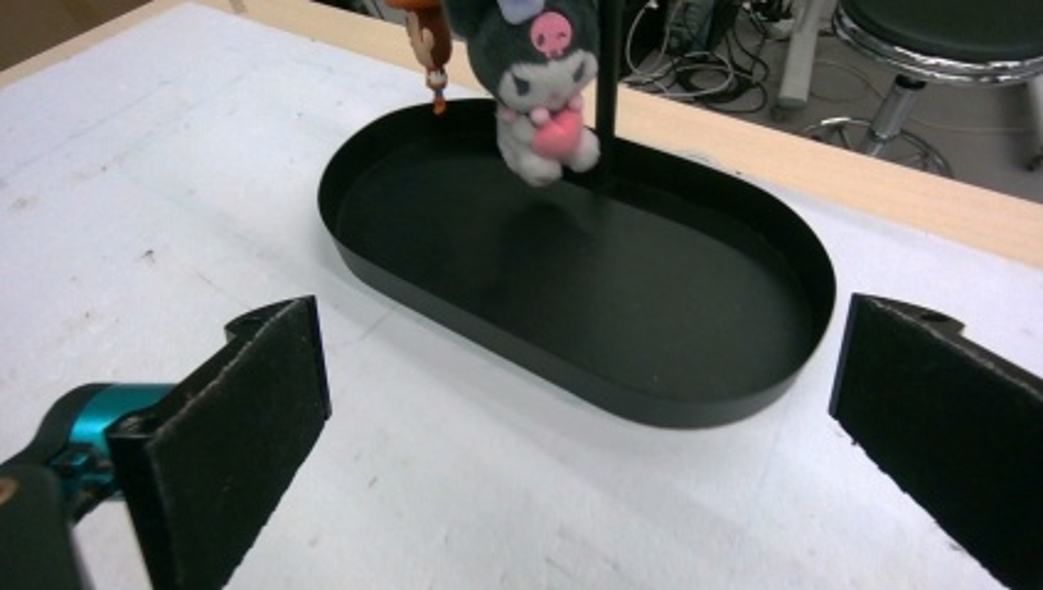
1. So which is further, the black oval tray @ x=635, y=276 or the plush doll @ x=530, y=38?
the black oval tray
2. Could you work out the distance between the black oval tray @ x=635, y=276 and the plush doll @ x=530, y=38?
137 mm
